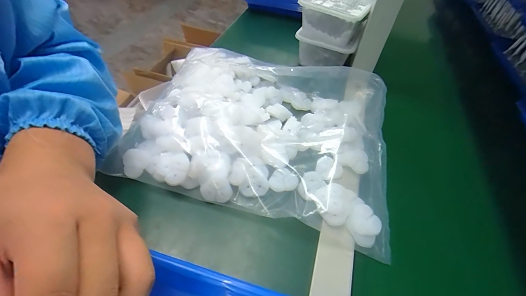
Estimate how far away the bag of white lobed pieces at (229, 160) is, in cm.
37.9
